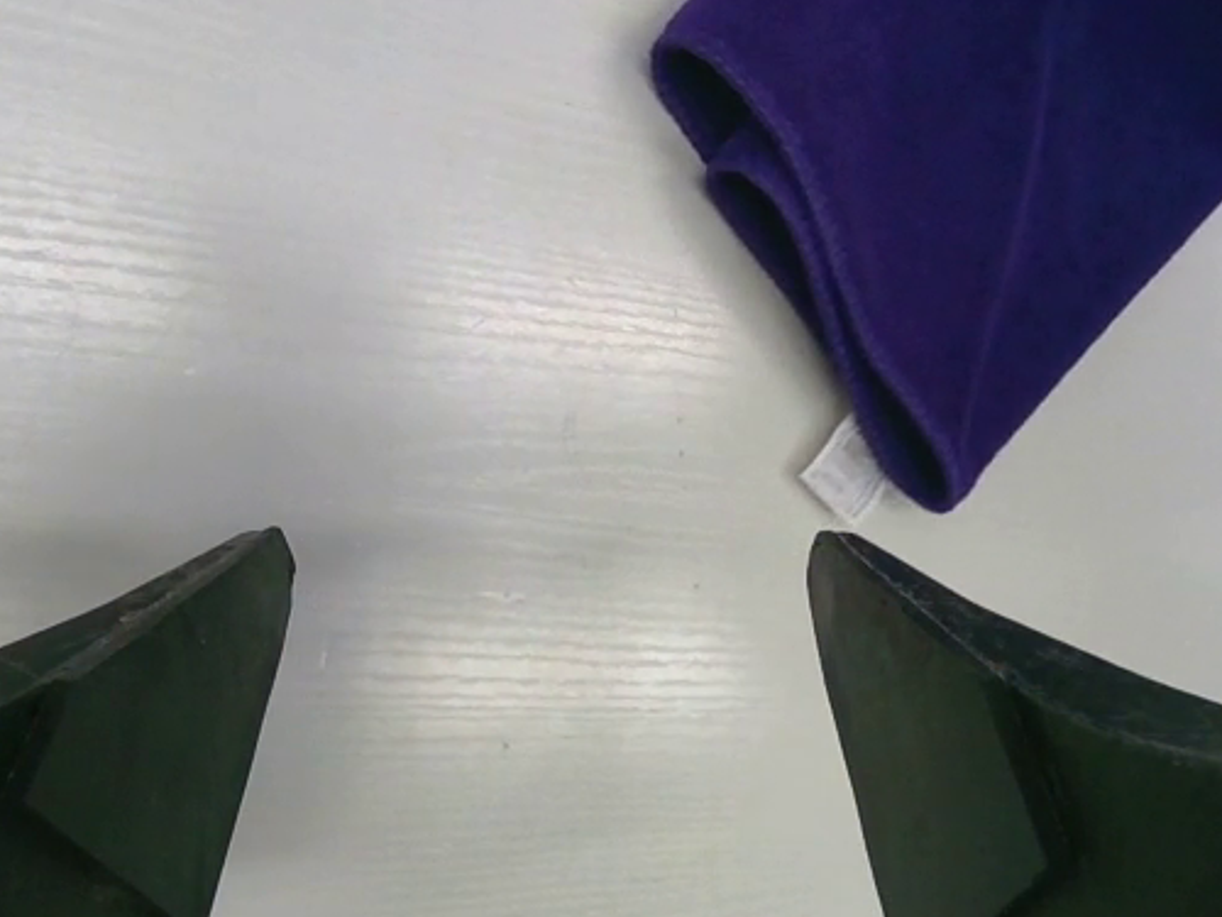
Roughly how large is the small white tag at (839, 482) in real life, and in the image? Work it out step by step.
Actual span ≈ 2.0 cm
Endpoints: (820, 502), (868, 453)
Span in the image = √((868 - 820)² + (502 - 453)²) = 69 px
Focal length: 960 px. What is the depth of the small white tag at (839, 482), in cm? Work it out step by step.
Distance from the camera = focal length × actual span / span in the image = 960 × 2.0 / 69 = 27.8 cm
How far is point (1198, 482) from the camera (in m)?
0.331
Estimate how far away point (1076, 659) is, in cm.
9.3
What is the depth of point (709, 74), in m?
0.235
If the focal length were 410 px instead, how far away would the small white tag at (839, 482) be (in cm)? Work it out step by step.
Distance from the camera = focal length × actual span / span in the image = 410 × 2.0 / 69 = 11.9 cm
